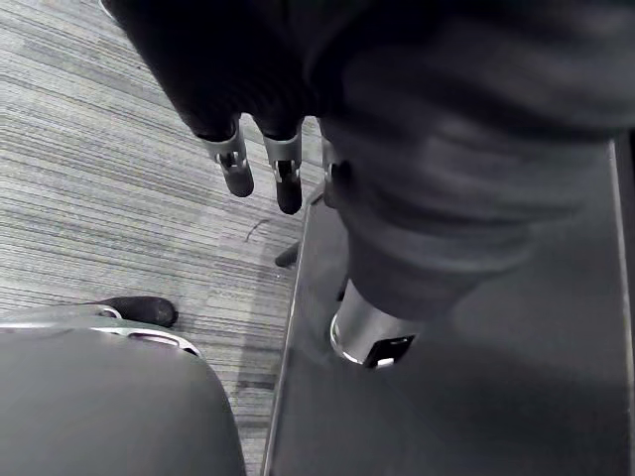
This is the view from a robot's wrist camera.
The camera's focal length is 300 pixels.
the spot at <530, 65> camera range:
4.1 centimetres
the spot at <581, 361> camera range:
9.8 centimetres
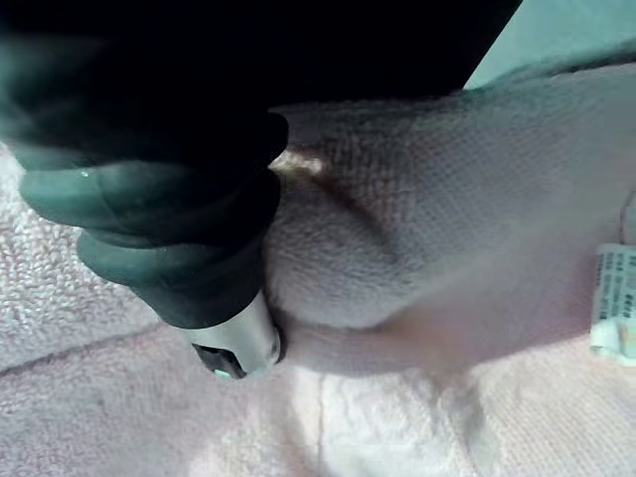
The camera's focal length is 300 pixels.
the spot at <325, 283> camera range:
7.3 centimetres
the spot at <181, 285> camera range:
5.5 centimetres
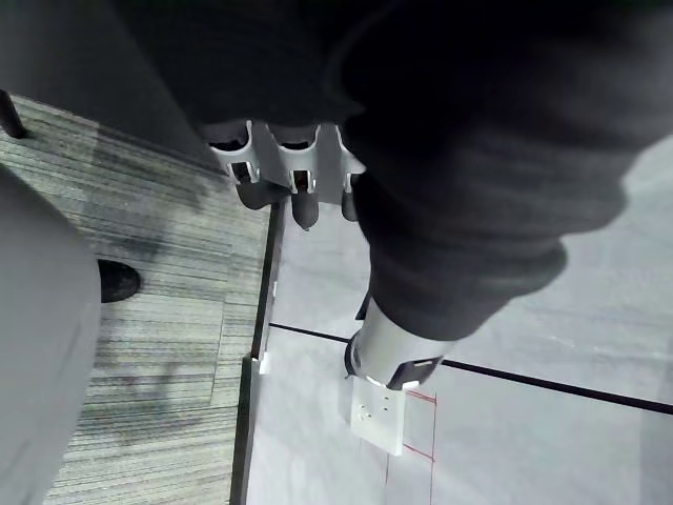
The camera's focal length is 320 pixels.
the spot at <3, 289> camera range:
9.3 centimetres
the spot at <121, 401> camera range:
52.4 centimetres
